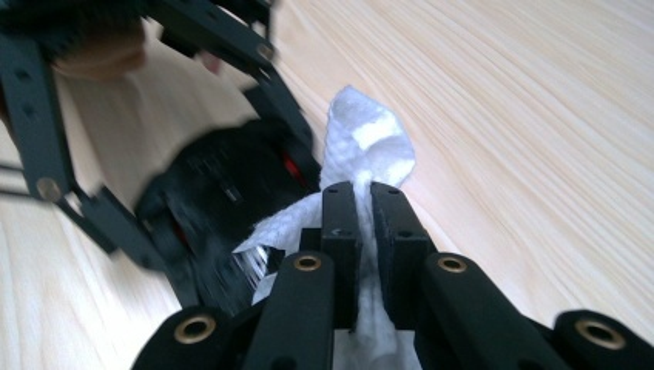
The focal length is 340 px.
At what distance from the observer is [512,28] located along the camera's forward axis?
0.267 meters

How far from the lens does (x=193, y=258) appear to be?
0.116 m

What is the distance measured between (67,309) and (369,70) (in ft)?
0.670

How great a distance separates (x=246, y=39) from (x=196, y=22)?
19mm

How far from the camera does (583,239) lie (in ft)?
0.557

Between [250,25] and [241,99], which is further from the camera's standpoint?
[241,99]

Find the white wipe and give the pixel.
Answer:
(363, 142)

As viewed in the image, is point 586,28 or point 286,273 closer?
point 286,273

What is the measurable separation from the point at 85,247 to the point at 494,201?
0.198 m

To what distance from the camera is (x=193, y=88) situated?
201mm

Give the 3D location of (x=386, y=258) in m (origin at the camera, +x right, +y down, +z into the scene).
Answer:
(0.013, 0.016, 0.075)

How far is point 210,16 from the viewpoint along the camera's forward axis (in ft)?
0.405

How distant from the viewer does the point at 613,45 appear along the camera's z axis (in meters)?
0.266

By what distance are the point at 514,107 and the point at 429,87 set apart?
56 mm

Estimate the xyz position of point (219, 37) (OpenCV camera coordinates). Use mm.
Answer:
(-40, -56, 126)

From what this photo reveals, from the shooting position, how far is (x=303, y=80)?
0.213 m

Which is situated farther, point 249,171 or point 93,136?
point 93,136

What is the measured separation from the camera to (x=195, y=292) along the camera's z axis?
11.2cm
